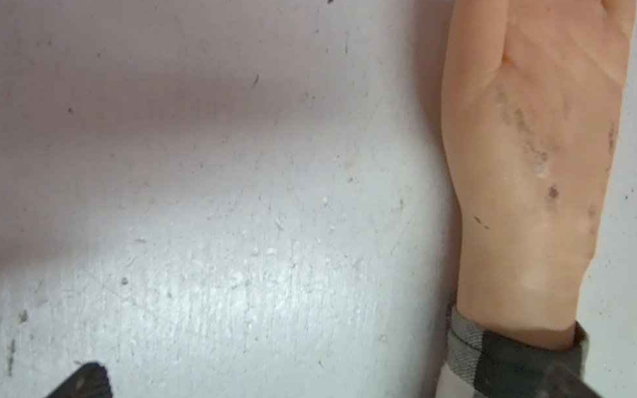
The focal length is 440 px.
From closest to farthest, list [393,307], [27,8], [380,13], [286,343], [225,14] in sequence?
[27,8] → [225,14] → [380,13] → [286,343] → [393,307]

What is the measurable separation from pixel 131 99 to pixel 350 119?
71mm

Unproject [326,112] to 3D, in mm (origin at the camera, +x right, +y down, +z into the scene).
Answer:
(3, -28, 145)

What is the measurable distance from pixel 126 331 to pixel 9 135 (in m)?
0.062

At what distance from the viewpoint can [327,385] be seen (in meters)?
0.181

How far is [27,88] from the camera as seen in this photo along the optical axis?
0.105m

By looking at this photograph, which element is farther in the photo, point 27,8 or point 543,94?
point 543,94

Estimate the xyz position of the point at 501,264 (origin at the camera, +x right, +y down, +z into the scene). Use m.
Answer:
(0.066, 0.021, 0.163)

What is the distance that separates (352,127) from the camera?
5.97 inches

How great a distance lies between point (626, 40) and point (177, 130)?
0.170 meters

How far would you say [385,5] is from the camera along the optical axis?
14.4 centimetres

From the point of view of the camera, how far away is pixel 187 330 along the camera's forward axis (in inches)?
5.71

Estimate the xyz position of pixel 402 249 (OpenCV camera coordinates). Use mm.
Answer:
(34, 18, 179)

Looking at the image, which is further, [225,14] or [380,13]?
[380,13]

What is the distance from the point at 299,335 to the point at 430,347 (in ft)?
0.225

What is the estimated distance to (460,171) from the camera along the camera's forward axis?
0.153 m

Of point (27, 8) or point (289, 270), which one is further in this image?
point (289, 270)

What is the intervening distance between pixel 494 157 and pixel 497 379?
0.255ft

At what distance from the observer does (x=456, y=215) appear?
0.189m

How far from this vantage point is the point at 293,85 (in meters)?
0.137

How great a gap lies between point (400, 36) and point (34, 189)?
0.121m

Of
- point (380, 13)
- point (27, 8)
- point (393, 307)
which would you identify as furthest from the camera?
point (393, 307)

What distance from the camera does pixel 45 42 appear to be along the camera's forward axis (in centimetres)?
10.4
